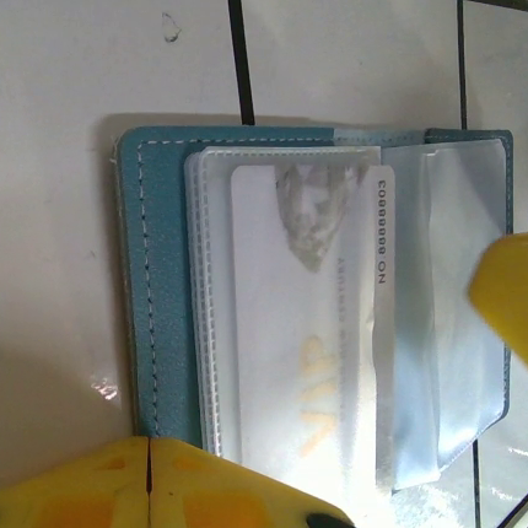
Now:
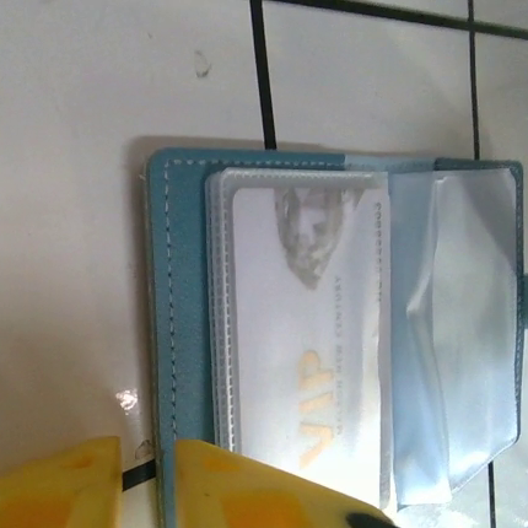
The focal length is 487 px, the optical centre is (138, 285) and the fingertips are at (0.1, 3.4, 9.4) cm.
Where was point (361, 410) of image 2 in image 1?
[361, 396]
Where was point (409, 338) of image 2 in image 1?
[407, 319]
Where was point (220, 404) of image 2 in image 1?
[206, 402]
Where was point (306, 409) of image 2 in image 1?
[308, 397]
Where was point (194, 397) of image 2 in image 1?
[178, 396]
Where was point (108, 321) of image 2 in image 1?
[80, 317]
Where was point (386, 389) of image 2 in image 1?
[387, 373]
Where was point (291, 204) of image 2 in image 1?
[293, 182]
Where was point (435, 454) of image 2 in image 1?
[426, 436]
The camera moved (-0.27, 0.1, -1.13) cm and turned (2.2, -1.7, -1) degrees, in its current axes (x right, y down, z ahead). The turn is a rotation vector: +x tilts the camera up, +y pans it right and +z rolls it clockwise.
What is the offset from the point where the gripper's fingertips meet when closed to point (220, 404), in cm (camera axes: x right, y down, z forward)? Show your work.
Same point in image 1: (206, 402)
Lens distortion: small
With the camera's turn undone = (206, 402) rotated by (-2.2, 1.7, 1) degrees = (219, 424)
Disparity in y = 424 - 404 = 20 px
Pixels from centre = 424 - 285 = 139 px
Depth = (focal length * move down - pixels from centre * move ahead) / disparity = (487 * 0.1 - 139 * (-1.13)) / 20 = (48.7 - (-157.07)) / 20 = 205.77 / 20 = 10.3 cm
Right of the camera = (x - centre x) * depth / focal length = (220 - 138) * 10.3 / 487 = 1.7 cm
Down from the camera = (y - centre y) * depth / focal length = (404 - 285) * 10.3 / 487 = 2.5 cm
Offset = (right, down, depth) - fingertips = (1.7, 2.5, 10.3) - (0.1, 3.4, 9.4) = (1.6, -0.9, 0.9) cm
If I closed now, would that point be between the fingertips? maybe
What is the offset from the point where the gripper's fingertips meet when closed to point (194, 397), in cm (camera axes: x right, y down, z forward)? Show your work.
Same point in image 1: (178, 396)
Lens distortion: small
With the camera's turn undone = (178, 396) rotated by (-2.2, 1.7, 1) degrees = (191, 417)
Disparity in y = 417 - 397 = 20 px
Pixels from centre = 417 - 285 = 132 px
Depth = (focal length * move down - pixels from centre * move ahead) / disparity = (487 * 0.1 - 132 * (-1.13)) / 20 = (48.7 - (-149.16)) / 20 = 197.86 / 20 = 9.9 cm
Right of the camera = (x - centre x) * depth / focal length = (194 - 138) * 9.9 / 487 = 1.1 cm
Down from the camera = (y - centre y) * depth / focal length = (397 - 285) * 9.9 / 487 = 2.3 cm
Offset = (right, down, depth) - fingertips = (1.1, 2.3, 9.9) - (0.1, 3.4, 9.4) = (1.0, -1.1, 0.5) cm
If I closed now, would that point be between the fingertips? maybe
